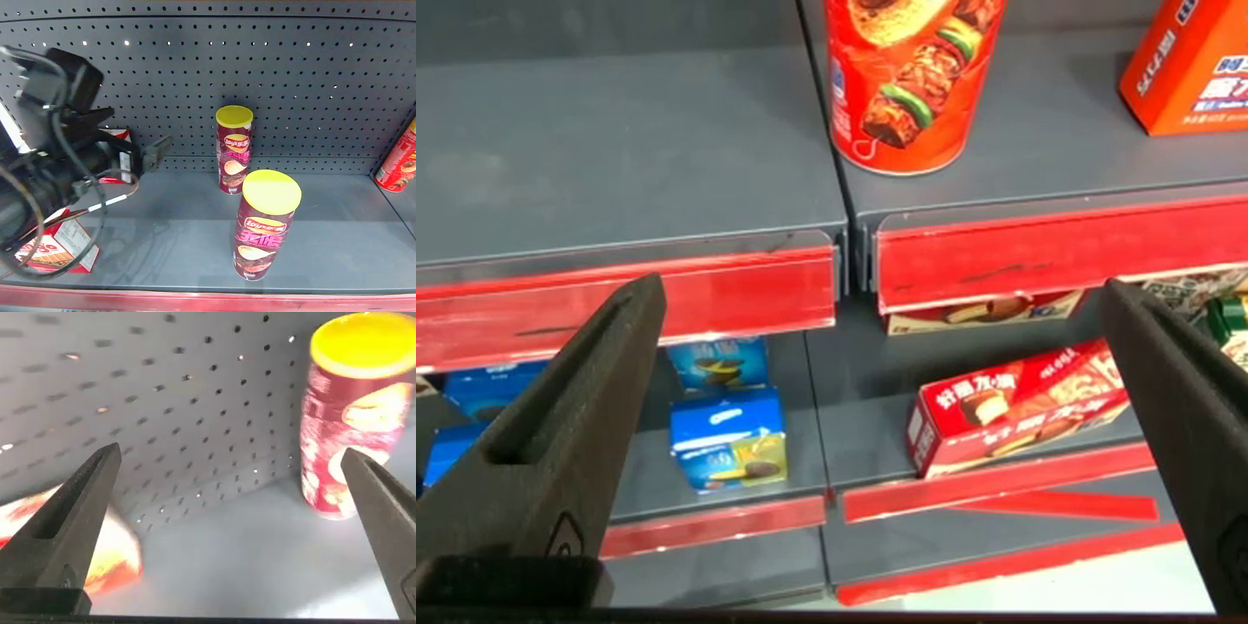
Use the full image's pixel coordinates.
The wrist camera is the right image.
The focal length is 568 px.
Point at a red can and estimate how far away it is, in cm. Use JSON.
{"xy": [900, 78], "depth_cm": 22.2}
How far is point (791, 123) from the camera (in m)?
0.28
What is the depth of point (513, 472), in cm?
7.3
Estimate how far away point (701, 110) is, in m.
0.29
